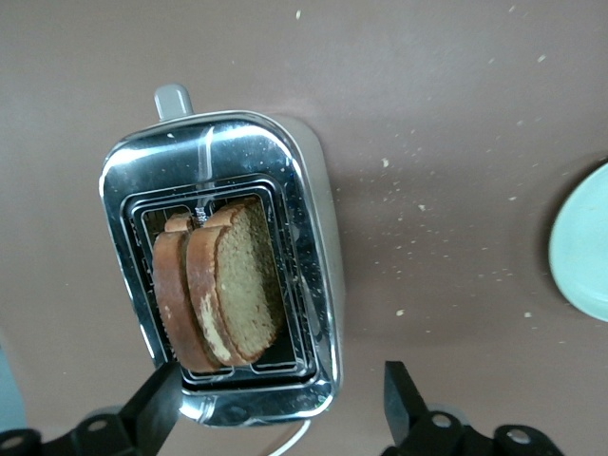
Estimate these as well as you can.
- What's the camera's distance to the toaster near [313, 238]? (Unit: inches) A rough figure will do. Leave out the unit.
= 10
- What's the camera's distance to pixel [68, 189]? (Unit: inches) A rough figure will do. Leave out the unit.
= 18
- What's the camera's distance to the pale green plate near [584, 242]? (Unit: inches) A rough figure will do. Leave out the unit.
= 16
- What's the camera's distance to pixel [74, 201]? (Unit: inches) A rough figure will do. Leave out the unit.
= 18
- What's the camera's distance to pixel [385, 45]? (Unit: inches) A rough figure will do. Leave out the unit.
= 15
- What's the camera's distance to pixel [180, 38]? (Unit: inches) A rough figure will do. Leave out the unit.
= 16
